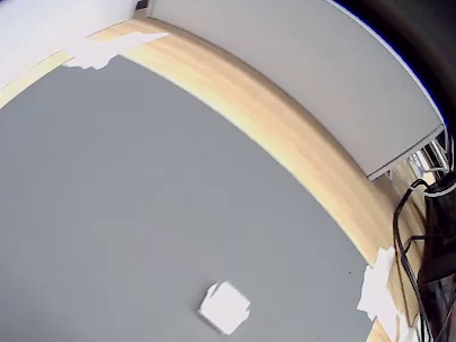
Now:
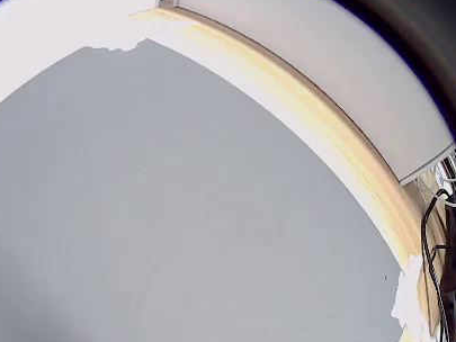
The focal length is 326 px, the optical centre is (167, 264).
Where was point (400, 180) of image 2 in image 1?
[368, 175]
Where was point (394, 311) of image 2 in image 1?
[361, 304]
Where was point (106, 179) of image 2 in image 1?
[81, 195]
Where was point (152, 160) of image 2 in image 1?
[122, 176]
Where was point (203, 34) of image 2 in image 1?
[172, 46]
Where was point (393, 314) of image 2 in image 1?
[360, 307]
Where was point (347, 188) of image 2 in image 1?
[308, 190]
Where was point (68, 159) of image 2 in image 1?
[47, 177]
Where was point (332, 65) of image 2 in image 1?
[299, 70]
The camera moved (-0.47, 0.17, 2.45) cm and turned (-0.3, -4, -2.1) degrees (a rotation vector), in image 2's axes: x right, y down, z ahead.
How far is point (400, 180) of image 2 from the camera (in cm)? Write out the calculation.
In image 1: (368, 175)
Lens distortion: too large to triangulate
Estimated depth ≈ 21.4 cm
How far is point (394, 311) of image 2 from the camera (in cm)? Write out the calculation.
In image 1: (361, 304)
Lens distortion: too large to triangulate
Estimated depth ≈ 18.9 cm
